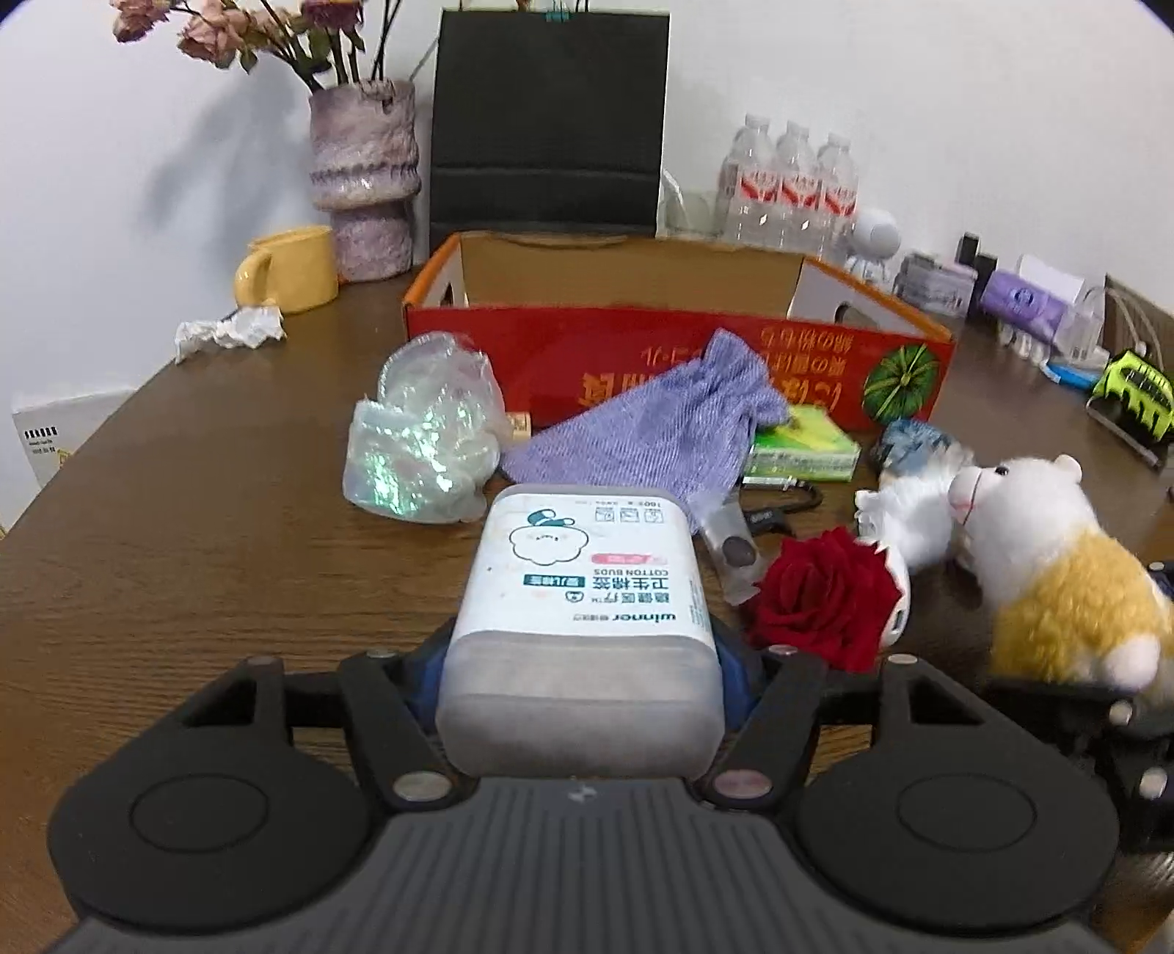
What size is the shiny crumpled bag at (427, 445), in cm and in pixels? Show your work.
Actual span ≈ 7.3 cm
Edge pixels: (408, 522), (455, 336)
Apparent span = √((455 − 408)² + (522 − 336)²) = 192 px
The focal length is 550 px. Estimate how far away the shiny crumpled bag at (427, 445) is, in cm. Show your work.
Depth = focal length × actual span / apparent span = 550 × 7.3 / 192 = 20.9 cm
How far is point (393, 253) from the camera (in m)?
0.573
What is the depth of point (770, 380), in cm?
28.9
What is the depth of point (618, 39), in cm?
44.1
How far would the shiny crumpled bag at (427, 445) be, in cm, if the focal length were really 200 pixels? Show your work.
Depth = focal length × actual span / apparent span = 200 × 7.3 / 192 = 7.6 cm
